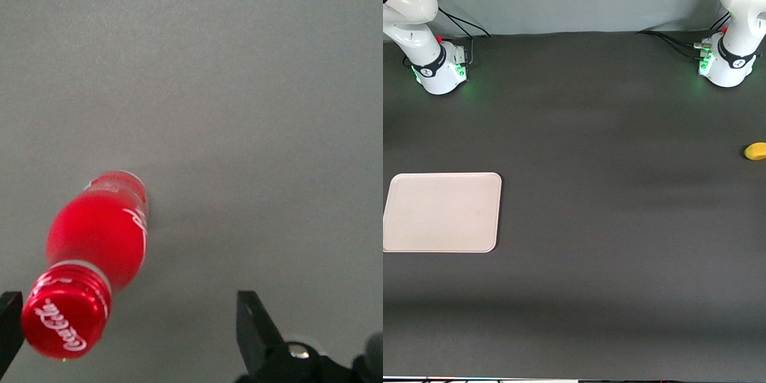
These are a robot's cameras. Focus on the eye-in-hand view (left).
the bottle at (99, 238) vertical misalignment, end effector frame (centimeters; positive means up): 2.5
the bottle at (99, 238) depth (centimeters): 15.5
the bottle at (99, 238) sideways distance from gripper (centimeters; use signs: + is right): -1.1
